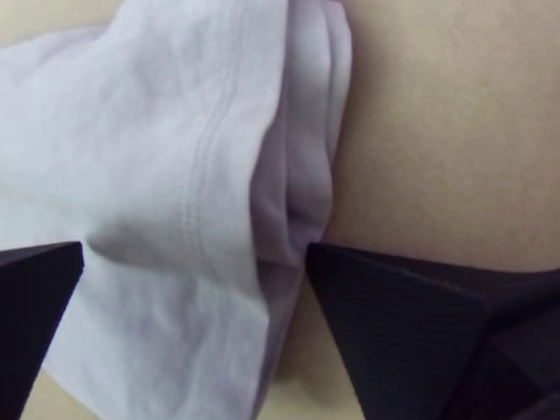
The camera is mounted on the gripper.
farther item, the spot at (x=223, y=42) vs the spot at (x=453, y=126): The spot at (x=453, y=126)
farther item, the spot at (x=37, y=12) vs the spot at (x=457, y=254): The spot at (x=37, y=12)
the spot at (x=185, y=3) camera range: 0.092 metres
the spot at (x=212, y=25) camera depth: 0.089 metres
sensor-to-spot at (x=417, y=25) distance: 0.108 metres
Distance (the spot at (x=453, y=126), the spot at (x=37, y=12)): 0.289 metres
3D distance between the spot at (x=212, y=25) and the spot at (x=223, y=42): 0.007 metres
